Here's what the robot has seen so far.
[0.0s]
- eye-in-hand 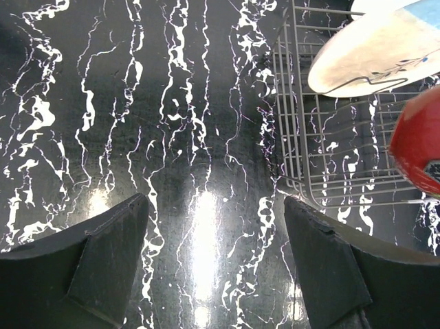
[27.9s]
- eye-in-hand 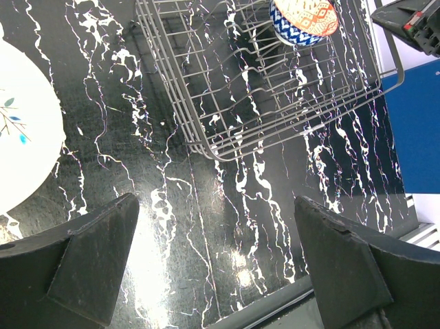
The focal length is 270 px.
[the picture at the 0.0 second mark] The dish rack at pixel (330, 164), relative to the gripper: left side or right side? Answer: right
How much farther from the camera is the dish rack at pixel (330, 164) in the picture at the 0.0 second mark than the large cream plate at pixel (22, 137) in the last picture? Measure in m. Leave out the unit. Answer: 0.128
